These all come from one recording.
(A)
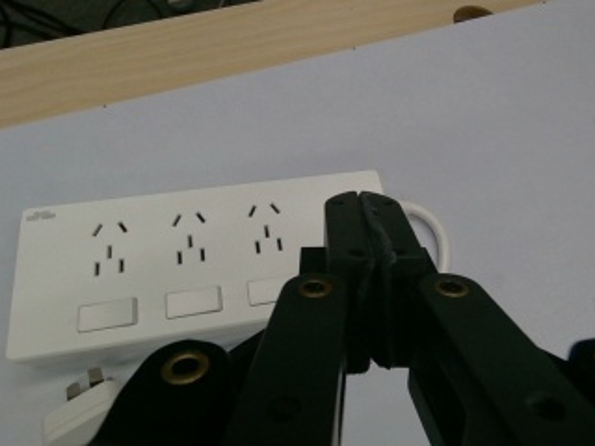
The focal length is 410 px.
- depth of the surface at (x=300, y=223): 9.5 in.
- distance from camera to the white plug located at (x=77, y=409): 7.6 in.
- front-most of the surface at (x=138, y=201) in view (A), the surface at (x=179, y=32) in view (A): The surface at (x=138, y=201) in view (A).
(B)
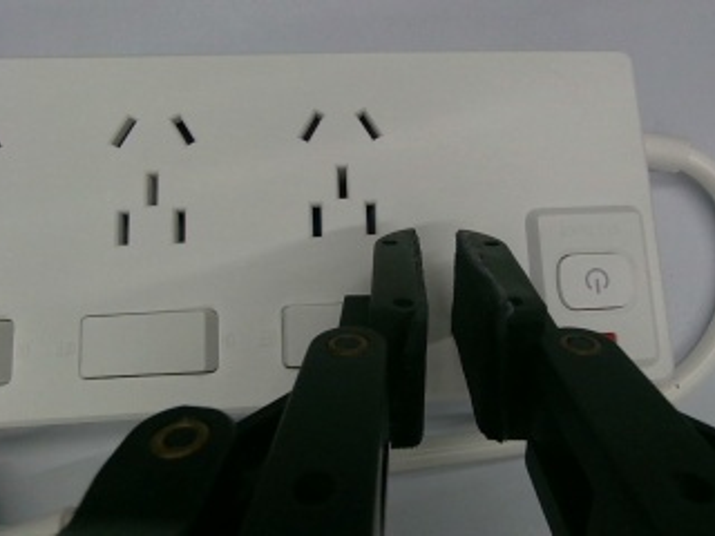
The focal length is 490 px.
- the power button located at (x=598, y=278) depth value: 4.3 in.
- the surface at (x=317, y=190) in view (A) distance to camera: 9.9 in.
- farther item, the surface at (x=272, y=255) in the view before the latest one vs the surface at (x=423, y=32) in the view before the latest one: The surface at (x=423, y=32) in the view before the latest one.
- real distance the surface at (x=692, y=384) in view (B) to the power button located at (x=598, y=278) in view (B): 1.9 in.
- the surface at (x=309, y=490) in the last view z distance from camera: 2.0 in.
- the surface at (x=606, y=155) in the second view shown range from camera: 4.5 in.
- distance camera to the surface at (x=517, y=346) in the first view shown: 2.3 in.
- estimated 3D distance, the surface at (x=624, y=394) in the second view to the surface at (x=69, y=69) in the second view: 5.3 in.
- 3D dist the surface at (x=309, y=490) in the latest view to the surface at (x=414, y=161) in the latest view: 3.3 in.
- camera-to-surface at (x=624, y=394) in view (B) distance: 2.3 in.
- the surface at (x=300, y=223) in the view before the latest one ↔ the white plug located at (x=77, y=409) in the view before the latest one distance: 5.6 in.
